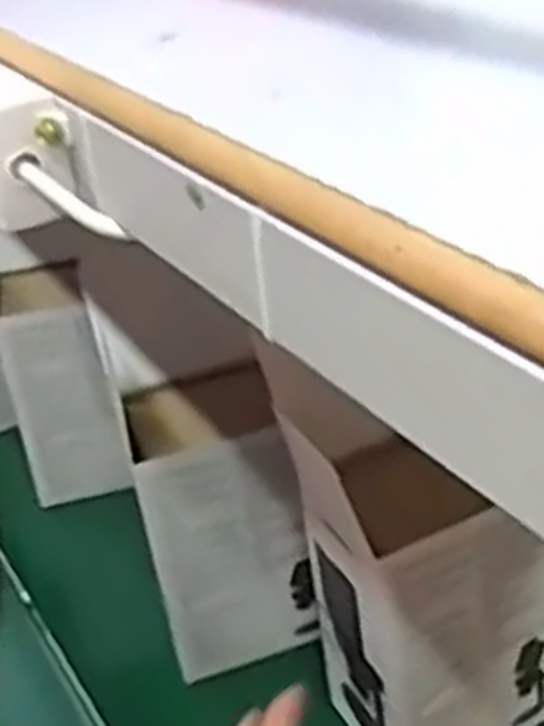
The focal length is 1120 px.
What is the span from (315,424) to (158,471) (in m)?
0.131

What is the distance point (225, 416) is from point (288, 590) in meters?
0.157

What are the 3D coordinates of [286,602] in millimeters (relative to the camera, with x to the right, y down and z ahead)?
(13, 201, 962)

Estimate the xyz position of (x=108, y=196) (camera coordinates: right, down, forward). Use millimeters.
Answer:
(-59, -61, 406)

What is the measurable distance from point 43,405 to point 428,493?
0.566 meters

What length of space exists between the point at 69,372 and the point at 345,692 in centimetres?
47.3

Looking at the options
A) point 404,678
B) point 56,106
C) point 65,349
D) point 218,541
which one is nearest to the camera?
point 56,106

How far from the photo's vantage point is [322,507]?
0.787 metres

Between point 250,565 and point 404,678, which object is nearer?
point 404,678

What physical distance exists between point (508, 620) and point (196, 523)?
0.254 m

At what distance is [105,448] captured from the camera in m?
1.229

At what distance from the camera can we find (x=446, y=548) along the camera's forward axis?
2.472 ft

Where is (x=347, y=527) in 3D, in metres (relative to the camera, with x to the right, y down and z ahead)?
(0.052, 0.111, 0.769)

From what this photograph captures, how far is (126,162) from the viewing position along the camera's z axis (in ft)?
1.289

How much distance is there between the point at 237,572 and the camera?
0.938 metres

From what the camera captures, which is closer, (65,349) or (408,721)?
(408,721)

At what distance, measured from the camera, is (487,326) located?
0.705 ft

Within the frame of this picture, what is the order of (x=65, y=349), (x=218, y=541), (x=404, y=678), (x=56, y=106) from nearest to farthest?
(x=56, y=106), (x=404, y=678), (x=218, y=541), (x=65, y=349)

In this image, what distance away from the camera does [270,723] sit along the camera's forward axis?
51.6 cm

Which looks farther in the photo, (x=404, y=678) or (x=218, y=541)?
(x=218, y=541)

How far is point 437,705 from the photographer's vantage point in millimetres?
824

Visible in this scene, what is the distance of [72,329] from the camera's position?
3.828 feet

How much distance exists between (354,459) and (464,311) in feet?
2.020
